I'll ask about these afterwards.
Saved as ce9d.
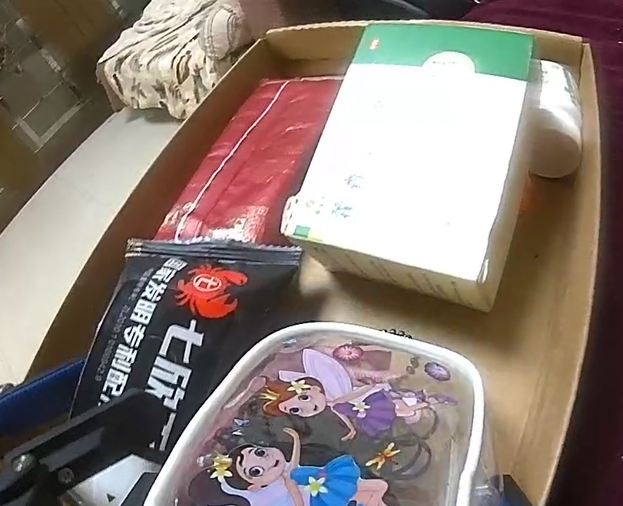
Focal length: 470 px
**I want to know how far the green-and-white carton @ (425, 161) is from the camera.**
148 millimetres

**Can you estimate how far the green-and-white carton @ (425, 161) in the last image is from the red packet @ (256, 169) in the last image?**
95 millimetres

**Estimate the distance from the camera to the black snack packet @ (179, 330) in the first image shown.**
156 millimetres

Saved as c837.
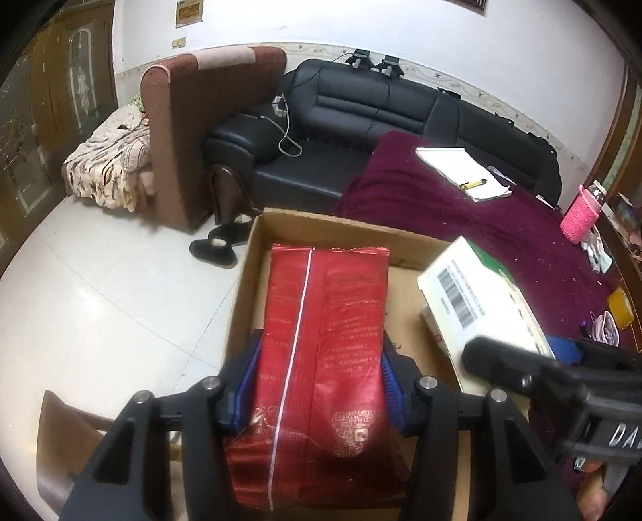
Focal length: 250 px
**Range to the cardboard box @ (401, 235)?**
195 millimetres

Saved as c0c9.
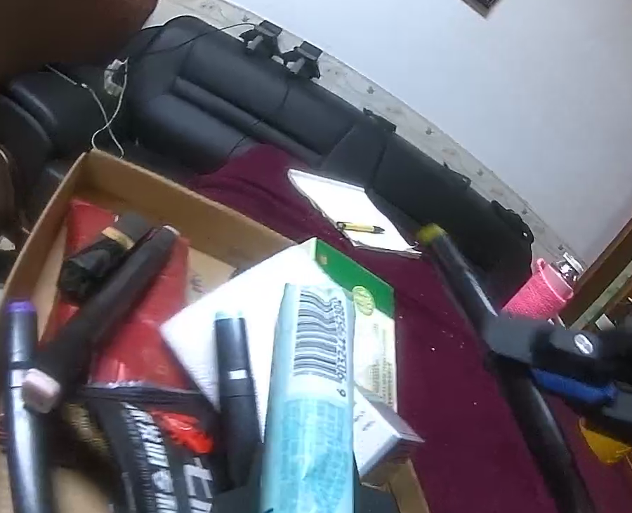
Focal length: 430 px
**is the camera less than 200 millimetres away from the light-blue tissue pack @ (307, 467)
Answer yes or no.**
yes

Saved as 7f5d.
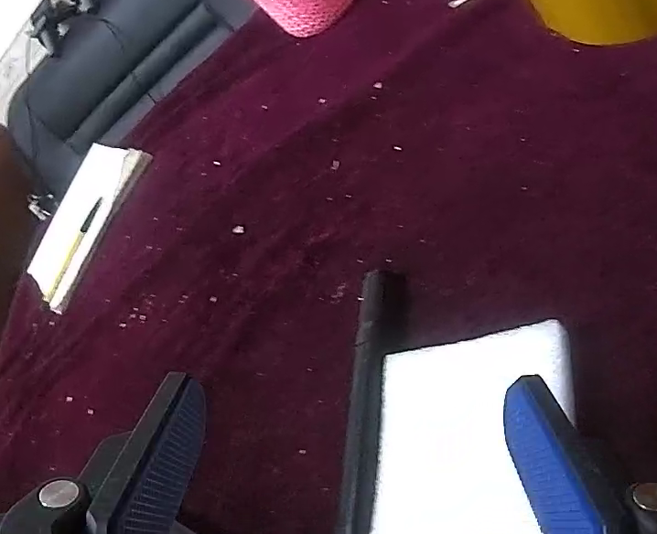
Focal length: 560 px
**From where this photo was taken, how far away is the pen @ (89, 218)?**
574 millimetres

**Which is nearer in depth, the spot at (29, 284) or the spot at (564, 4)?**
the spot at (564, 4)

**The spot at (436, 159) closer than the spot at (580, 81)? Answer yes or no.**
no

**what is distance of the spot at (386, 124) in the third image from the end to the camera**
1119 millimetres

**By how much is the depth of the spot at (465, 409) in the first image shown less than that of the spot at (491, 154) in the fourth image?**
149 millimetres

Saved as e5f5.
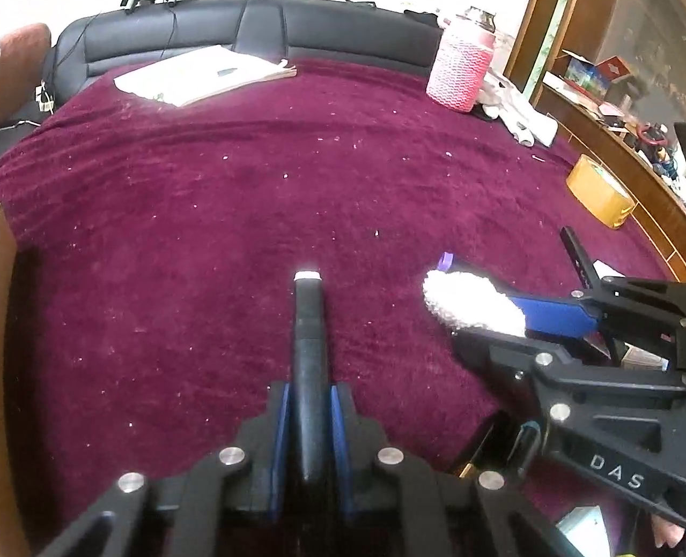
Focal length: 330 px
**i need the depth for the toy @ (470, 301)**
142 millimetres

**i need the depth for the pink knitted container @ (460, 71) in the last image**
387 millimetres

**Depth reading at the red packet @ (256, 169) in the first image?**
219 millimetres

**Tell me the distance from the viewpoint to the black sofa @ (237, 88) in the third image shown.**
1425 millimetres

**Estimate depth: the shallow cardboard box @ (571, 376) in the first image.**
112 millimetres

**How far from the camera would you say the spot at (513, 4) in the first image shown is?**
312 millimetres

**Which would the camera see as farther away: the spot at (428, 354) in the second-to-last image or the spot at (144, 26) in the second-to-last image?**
the spot at (144, 26) in the second-to-last image

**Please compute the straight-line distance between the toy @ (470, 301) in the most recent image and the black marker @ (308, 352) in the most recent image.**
76 millimetres

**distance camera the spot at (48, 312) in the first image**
1697 millimetres

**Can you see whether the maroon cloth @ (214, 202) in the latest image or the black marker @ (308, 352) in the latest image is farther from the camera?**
the maroon cloth

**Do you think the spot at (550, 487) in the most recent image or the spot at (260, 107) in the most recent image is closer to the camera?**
the spot at (550, 487) in the most recent image

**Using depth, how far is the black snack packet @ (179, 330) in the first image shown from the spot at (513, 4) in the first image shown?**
341 millimetres

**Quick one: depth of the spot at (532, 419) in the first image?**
134 millimetres

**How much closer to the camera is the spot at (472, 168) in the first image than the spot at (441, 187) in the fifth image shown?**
118 millimetres

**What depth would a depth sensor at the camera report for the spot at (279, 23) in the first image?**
1162 millimetres

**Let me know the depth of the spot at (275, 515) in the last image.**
57 millimetres

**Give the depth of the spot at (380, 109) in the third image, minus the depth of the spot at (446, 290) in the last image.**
1565 millimetres

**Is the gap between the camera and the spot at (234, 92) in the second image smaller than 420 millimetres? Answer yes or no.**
no

